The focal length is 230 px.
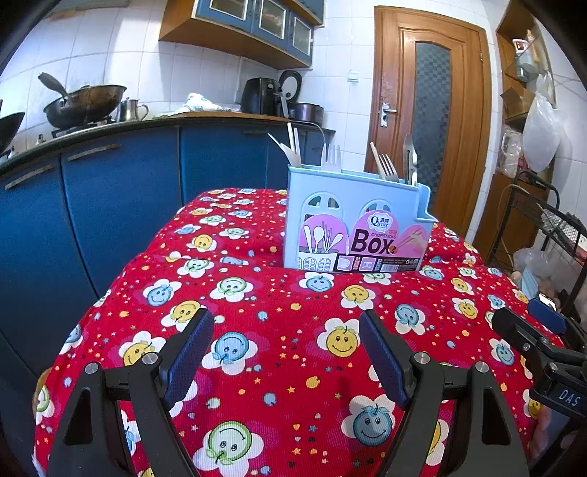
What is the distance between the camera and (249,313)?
0.18 m

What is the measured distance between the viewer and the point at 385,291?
0.22 m

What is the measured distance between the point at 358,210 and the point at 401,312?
11.1cm

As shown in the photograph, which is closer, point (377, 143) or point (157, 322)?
point (157, 322)

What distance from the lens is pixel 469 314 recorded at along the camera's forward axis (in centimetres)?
18.3

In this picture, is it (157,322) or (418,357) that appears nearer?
(418,357)

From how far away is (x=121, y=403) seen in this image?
0.305 feet

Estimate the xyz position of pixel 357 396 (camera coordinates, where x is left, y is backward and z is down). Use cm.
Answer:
(-4.6, -12.3, 9.6)

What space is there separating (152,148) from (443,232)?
76.6 cm

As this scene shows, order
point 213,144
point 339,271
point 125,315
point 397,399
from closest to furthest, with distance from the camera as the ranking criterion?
point 397,399 < point 125,315 < point 339,271 < point 213,144

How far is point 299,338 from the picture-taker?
168 millimetres

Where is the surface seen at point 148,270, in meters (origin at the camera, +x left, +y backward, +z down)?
(0.159, -0.220, 0.022)

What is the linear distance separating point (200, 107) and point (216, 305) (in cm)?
75.9

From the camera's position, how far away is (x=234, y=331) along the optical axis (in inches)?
6.60

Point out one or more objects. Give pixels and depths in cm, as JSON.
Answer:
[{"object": "wooden door", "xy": [429, 110], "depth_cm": 106.1}, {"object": "blue kitchen counter", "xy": [110, 176], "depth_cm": 43.4}, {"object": "red smiley-print tablecloth", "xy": [286, 352], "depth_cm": 15.6}]

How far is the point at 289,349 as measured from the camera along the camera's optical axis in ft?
0.52

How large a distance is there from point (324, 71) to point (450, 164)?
112.6 cm

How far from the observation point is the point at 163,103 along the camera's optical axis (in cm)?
85.3
